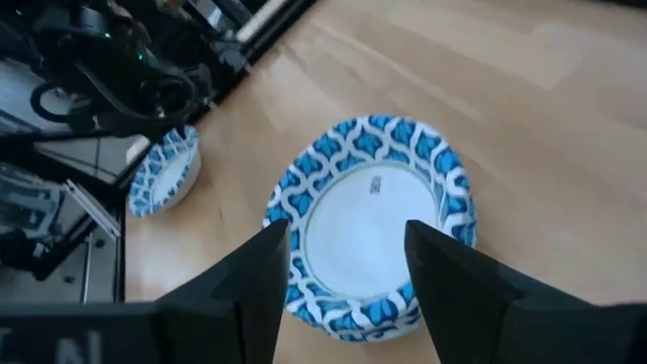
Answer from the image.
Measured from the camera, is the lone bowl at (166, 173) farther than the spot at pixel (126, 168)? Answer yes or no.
No
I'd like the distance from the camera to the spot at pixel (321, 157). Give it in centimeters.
33.3 centimeters
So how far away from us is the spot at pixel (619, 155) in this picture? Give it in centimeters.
25.1 centimeters
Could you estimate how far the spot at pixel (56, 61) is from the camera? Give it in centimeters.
28.5 centimeters
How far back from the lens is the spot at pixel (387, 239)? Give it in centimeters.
29.5 centimeters
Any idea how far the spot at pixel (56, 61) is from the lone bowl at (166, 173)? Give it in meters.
0.397 meters
